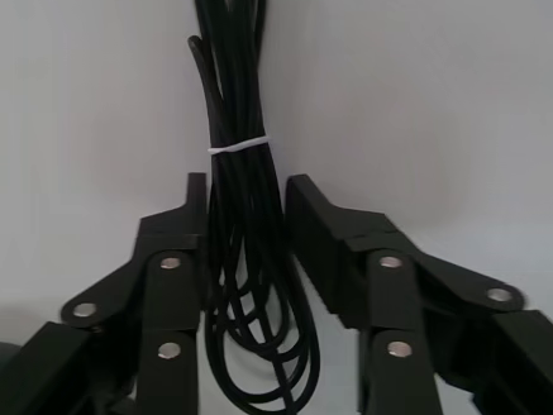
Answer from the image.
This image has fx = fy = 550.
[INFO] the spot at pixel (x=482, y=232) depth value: 171 millimetres
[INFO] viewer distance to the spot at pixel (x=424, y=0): 160 millimetres
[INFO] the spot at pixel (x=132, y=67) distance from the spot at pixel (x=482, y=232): 119 millimetres
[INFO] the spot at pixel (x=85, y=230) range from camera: 187 millimetres
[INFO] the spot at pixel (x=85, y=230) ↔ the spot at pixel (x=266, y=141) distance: 75 millimetres
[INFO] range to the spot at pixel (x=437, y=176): 169 millimetres
